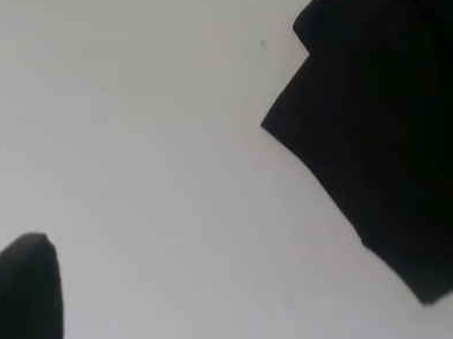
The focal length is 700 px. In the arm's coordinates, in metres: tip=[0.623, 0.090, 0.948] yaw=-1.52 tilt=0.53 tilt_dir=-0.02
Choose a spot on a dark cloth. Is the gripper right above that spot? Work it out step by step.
Dark cloth: pixel (451, 103)
Spot straight below the gripper: (241, 197)
Error right in the image ≈ 0.099 m
Error up in the image ≈ 0.044 m
Image right, in the arm's axes = (cos(yaw), sin(yaw)) = (cos(-1.52), sin(-1.52)) = (0.051, -0.999)
Image up, in the arm's axes = (-sin(yaw), cos(yaw)) = (0.999, 0.051)
Move = error right · image right + error up · image up = 0.099 · (0.051, -0.999) + 0.044 · (0.999, 0.051) = (0.049, -0.097) m
New position = tip + move = (0.623, 0.090) + (0.049, -0.097) = (0.672, -0.007) m
Length of the move = √(0.049² + (-0.097)²) = 0.109 m
Lined up (within 0.02 m)? 0.109 ≥ 0.02, so no
